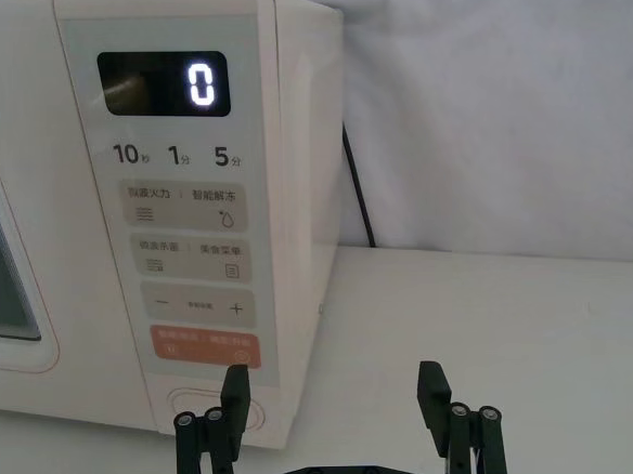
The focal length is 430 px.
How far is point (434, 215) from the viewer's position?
18.50 inches

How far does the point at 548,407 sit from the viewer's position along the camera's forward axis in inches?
11.46

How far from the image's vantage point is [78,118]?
0.171 metres

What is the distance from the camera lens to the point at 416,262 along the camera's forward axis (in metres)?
0.462

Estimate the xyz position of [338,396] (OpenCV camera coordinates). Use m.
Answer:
(0.016, 0.113, 0.301)

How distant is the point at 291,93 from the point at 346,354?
0.221 m

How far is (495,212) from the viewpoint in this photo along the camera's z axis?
0.453 meters

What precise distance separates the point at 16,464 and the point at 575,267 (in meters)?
0.502

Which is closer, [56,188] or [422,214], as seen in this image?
[56,188]

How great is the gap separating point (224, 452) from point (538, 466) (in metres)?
0.209

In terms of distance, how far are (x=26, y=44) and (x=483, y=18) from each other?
13.94 inches

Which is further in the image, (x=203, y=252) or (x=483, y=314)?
(x=483, y=314)

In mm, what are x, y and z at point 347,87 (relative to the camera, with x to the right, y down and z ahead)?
(31, -150, 425)

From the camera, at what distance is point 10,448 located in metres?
0.263

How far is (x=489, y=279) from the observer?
431 millimetres

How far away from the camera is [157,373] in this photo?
0.230 m

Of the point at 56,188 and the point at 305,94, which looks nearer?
the point at 56,188
